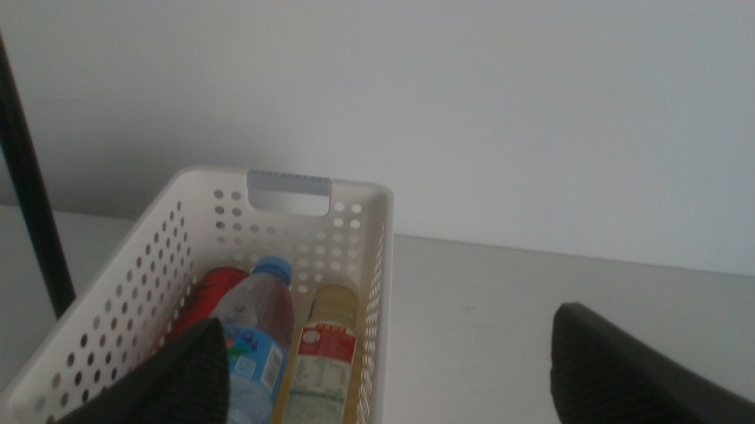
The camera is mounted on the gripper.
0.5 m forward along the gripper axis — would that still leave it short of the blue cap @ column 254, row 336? nope
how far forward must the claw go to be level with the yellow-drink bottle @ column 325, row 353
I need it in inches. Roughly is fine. around 9 in
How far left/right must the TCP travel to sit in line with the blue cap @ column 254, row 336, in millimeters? 86 mm left
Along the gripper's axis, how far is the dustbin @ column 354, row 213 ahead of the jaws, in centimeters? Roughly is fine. around 34 cm
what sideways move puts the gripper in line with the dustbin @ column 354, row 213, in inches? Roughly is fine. 1 in left
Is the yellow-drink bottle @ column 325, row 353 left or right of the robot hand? left
